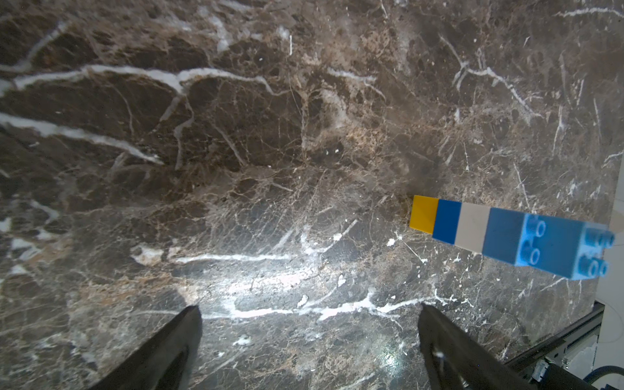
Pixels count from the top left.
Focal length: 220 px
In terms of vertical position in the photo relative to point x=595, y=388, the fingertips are further up.
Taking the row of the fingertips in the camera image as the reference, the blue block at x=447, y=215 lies above it.
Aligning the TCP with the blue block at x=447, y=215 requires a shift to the right.
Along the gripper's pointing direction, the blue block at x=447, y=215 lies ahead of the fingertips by 8.7 centimeters.
